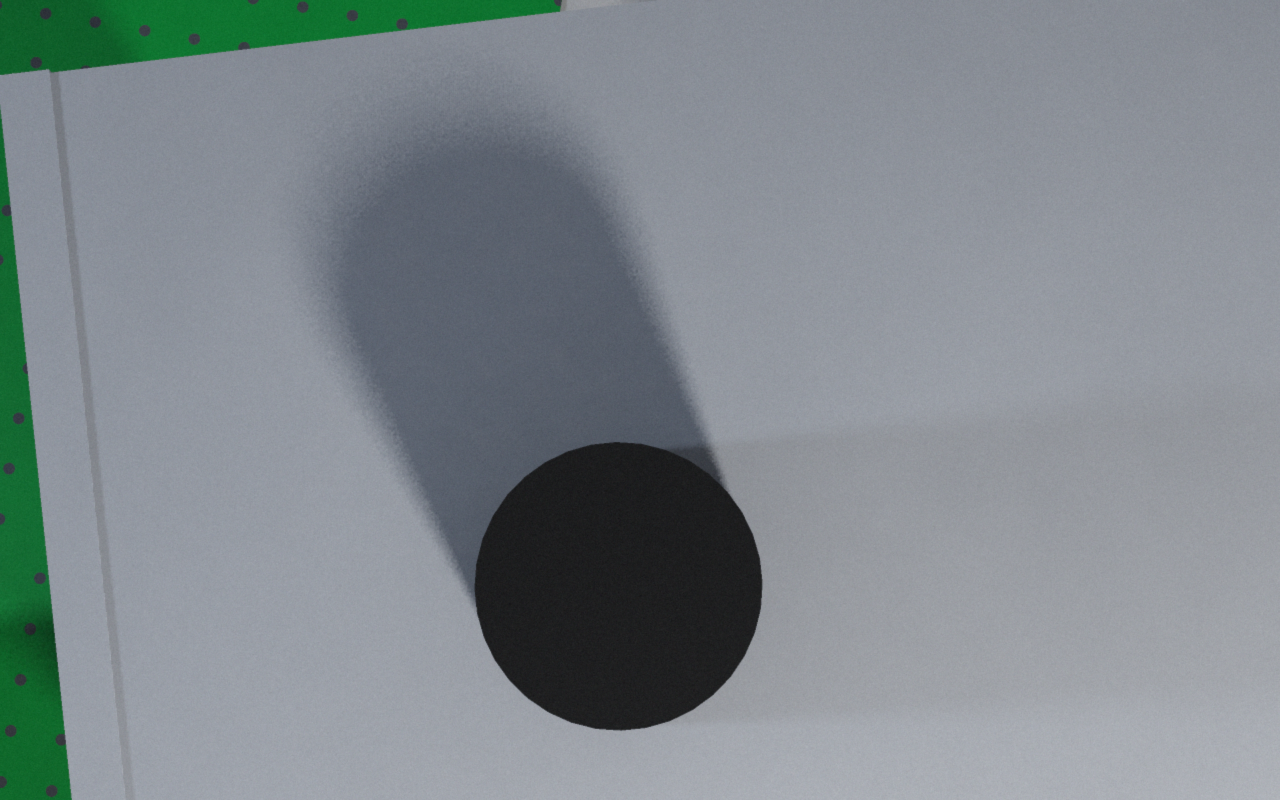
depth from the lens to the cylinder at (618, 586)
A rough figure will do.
Roughly 474 millimetres.
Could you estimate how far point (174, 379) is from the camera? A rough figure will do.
The depth is 506 millimetres.
